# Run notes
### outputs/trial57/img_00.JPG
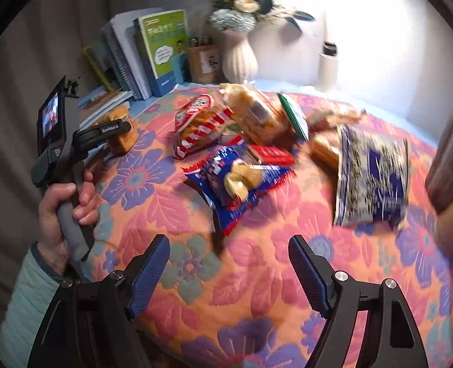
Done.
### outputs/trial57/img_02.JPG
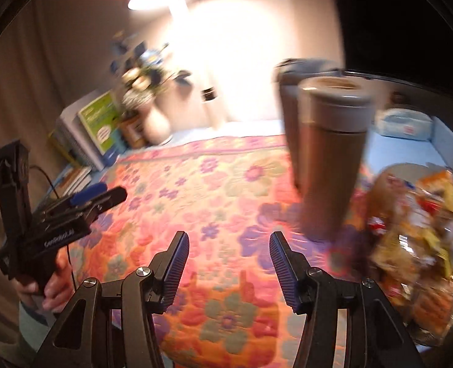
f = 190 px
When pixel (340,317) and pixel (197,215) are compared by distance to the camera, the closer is pixel (340,317).
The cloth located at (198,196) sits 36 centimetres from the camera.
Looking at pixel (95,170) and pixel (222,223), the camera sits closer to pixel (222,223).
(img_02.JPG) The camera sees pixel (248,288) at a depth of 21 centimetres.
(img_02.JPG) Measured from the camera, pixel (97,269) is 28 centimetres away.
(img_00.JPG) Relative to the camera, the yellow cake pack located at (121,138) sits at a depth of 28 centimetres.
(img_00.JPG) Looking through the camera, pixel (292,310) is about 13 centimetres away.
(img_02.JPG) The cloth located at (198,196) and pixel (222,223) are 9 centimetres apart.
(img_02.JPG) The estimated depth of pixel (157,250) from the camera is 29 centimetres.
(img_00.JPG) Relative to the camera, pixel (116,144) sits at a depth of 28 centimetres.
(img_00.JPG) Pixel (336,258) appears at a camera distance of 15 centimetres.
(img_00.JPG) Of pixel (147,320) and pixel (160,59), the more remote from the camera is pixel (160,59).
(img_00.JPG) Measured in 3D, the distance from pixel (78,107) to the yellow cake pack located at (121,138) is 41 centimetres.
